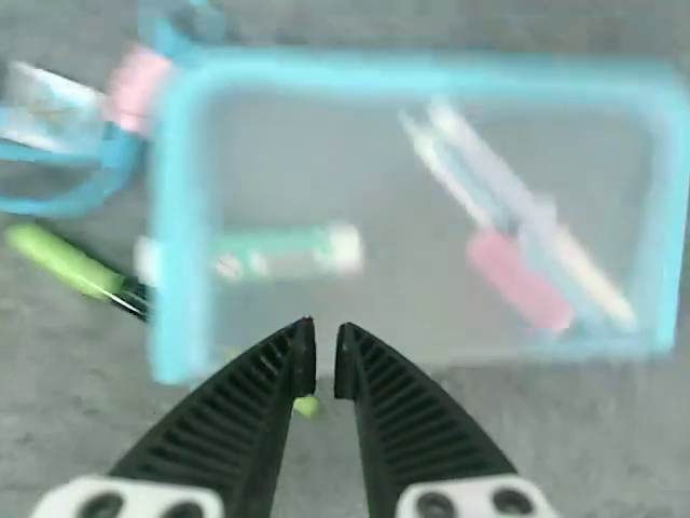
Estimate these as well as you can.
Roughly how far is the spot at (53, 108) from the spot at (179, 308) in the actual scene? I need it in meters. 0.087 m
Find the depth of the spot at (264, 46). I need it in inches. 7.2 in
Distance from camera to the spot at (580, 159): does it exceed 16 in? no
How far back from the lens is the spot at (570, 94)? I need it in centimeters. 19.9 cm
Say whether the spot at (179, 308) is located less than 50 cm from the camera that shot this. yes
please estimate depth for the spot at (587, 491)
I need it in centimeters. 23.8 cm
